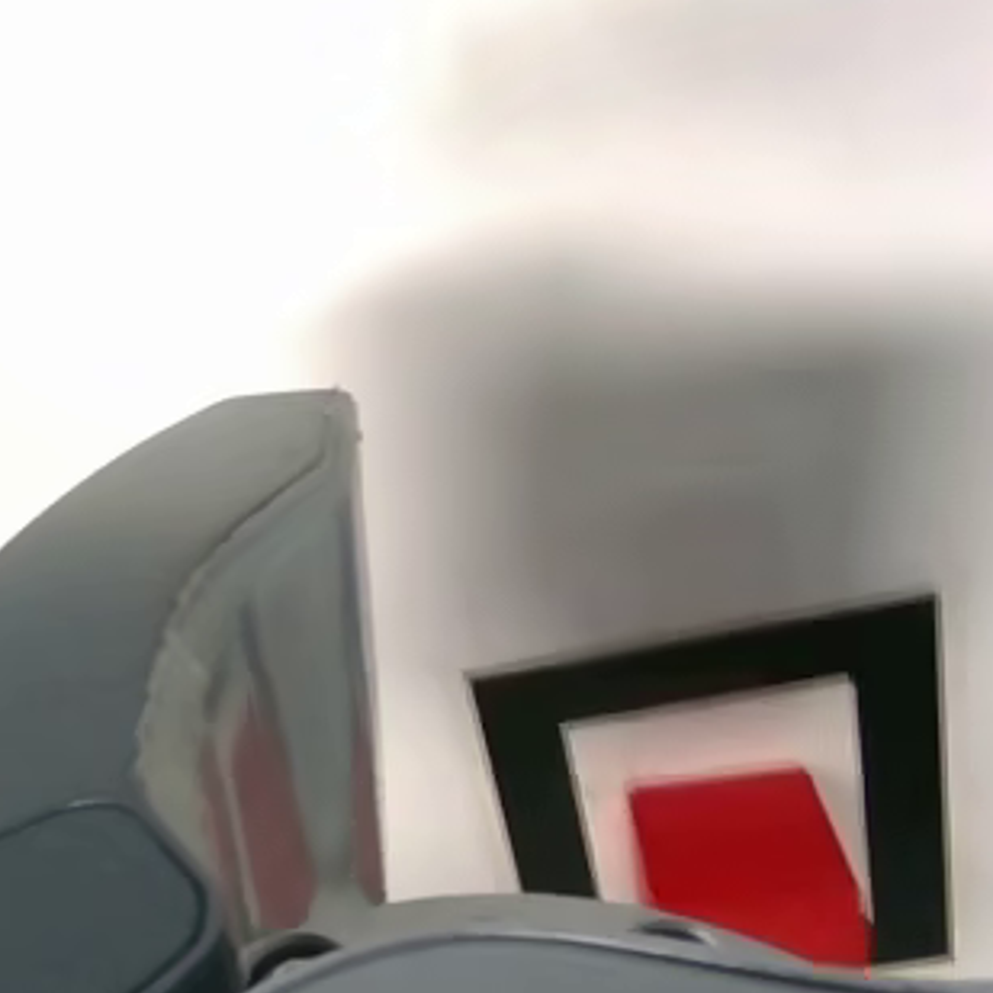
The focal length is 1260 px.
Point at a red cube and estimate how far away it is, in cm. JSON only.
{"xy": [750, 856], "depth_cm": 25.3}
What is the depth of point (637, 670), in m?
0.265
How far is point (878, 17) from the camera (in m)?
0.203
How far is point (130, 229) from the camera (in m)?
0.227
